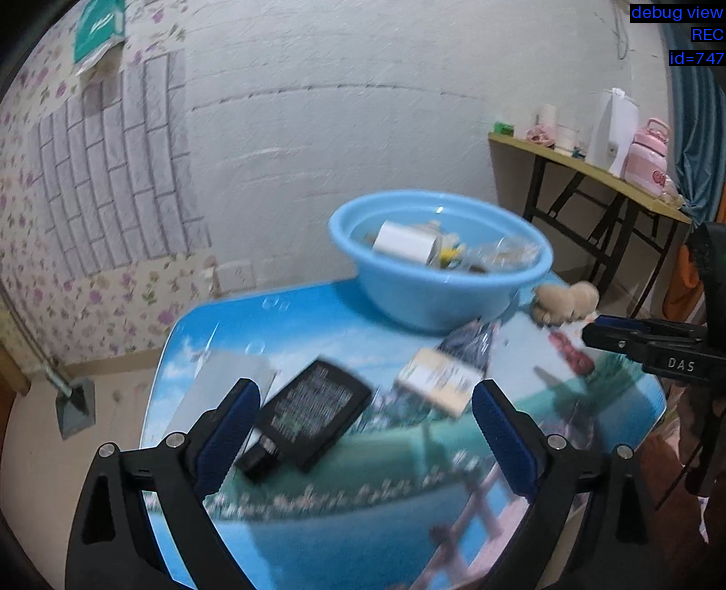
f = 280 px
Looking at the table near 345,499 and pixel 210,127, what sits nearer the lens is the table near 345,499.
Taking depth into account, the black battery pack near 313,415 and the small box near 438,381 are 0.101 meters apart.
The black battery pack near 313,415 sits 0.188 meters from the camera.
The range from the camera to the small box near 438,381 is 0.212 meters.
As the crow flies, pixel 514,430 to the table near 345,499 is 0.141 meters.
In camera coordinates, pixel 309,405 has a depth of 0.195 meters.
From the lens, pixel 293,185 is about 0.683 meters away.
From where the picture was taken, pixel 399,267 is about 0.211 meters away.
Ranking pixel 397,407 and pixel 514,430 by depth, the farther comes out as pixel 397,407.
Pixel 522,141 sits 0.602 meters from the camera.
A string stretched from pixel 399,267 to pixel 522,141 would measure 0.719 meters.
